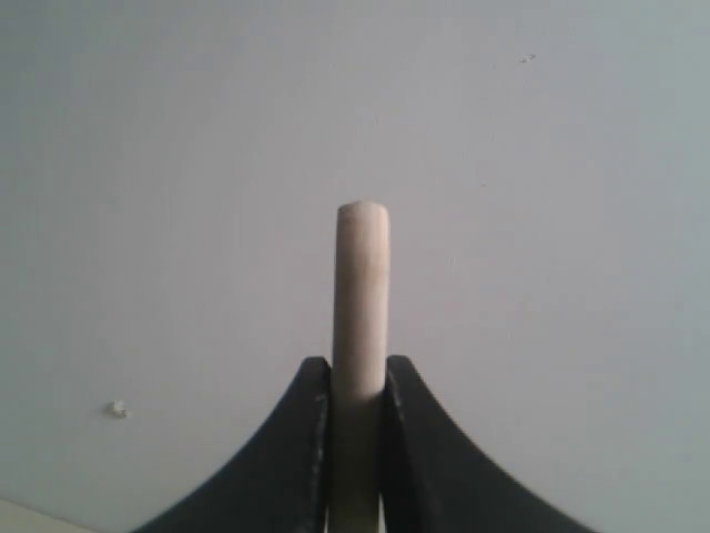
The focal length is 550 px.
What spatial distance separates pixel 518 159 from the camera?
1.545ft

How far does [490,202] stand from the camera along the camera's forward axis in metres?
0.477

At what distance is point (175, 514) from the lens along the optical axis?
6.4cm

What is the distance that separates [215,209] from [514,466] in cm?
35.7

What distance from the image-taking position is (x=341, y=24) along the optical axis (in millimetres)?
487

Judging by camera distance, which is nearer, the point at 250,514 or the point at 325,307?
the point at 250,514

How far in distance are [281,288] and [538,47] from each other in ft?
1.015

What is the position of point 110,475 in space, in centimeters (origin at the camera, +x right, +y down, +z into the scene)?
(-24.0, 22.8, 54.7)

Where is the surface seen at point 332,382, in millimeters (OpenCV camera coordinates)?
(-4, 25, 100)

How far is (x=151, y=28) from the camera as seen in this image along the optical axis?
20.48 inches

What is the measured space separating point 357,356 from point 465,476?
0.029 meters

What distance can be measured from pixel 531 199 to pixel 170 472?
42.7 cm

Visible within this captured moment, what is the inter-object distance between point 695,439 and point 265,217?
16.43 inches

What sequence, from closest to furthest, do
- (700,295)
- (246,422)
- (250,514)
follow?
(250,514)
(700,295)
(246,422)

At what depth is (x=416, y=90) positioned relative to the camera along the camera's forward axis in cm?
48.1

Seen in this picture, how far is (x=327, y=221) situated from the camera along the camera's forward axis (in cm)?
50.3

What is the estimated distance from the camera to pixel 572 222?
1.535ft

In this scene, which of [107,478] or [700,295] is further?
[107,478]

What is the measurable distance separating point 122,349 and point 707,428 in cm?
53.2

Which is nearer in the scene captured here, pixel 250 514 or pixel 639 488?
pixel 250 514

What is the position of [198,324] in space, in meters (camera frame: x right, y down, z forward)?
(-0.150, 0.077, 0.530)

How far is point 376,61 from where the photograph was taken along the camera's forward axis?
0.484 meters

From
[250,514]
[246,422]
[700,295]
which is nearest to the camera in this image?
[250,514]
